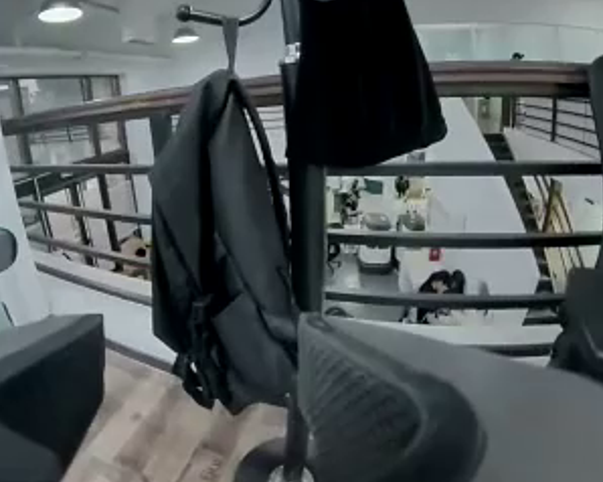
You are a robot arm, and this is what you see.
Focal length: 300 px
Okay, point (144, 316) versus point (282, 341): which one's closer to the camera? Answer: point (282, 341)
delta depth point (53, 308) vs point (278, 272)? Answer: 71.0 cm
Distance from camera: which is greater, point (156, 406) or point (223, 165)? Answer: point (156, 406)
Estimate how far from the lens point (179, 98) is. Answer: 70.1 cm
